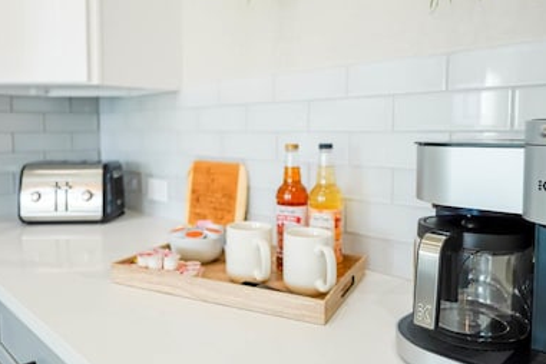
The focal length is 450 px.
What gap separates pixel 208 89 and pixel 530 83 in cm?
90

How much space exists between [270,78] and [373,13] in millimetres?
335

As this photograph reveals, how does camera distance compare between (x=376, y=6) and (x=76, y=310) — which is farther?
(x=376, y=6)

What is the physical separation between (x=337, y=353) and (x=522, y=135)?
0.53 meters

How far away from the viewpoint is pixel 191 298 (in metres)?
0.92

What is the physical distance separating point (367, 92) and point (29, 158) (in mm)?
1403

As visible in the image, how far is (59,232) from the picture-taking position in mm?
1453

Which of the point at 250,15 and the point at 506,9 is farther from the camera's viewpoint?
the point at 250,15

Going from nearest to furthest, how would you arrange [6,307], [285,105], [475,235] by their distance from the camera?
[475,235] → [6,307] → [285,105]

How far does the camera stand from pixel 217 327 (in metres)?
0.79

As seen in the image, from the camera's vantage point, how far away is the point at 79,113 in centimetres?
190

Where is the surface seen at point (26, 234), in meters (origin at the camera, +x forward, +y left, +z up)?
(1.44, 0.80, -0.17)

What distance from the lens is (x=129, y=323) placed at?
792 millimetres

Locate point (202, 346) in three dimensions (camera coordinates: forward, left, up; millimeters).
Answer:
(717, 111, -254)

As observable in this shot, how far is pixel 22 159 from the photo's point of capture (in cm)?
176

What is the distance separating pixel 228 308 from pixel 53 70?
2.88 ft

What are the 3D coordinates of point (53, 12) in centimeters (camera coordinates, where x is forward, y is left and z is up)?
(125, 63, 49)

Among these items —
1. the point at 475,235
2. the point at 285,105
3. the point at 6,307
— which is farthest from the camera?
the point at 285,105

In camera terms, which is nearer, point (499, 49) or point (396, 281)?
point (499, 49)

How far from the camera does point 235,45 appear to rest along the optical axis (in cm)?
133

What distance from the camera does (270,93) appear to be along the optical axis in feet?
4.12

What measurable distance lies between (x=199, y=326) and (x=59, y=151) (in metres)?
1.36

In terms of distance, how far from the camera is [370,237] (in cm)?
110
